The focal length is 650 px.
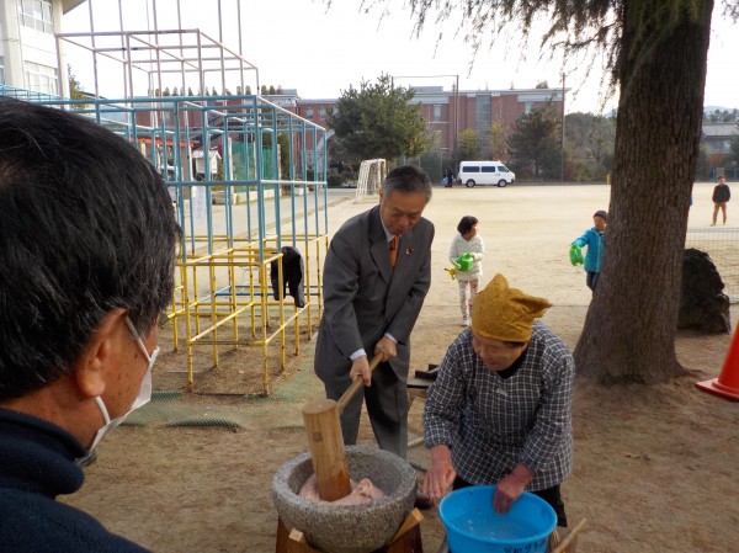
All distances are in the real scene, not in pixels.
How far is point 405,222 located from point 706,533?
80.5 inches

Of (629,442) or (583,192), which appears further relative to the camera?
(583,192)

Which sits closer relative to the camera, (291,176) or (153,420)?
(153,420)

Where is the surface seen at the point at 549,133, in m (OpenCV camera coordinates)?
(13.42, -10.63, 48.41)

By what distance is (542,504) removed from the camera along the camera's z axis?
82.0 inches

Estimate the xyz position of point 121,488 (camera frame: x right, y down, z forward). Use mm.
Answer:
(-1401, 1196, 3674)

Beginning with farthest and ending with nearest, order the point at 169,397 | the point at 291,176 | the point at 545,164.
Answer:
the point at 545,164 > the point at 291,176 > the point at 169,397

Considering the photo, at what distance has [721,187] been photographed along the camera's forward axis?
663 inches

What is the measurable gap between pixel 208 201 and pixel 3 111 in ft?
20.5

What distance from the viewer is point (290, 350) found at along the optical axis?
6.44 meters

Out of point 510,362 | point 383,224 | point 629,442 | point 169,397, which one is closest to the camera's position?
point 510,362

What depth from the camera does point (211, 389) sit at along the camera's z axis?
17.3 ft

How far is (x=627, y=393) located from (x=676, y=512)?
148 centimetres

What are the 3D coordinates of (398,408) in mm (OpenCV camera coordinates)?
(152, 693, 3422)

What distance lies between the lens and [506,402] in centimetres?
225

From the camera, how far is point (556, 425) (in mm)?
2148

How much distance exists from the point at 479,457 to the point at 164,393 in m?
3.43

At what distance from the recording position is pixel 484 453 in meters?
2.40

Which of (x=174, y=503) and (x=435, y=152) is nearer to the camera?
(x=174, y=503)

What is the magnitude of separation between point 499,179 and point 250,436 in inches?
1616

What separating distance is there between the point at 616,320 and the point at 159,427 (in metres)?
3.35

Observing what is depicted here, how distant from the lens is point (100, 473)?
12.6ft

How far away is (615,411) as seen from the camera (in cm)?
450
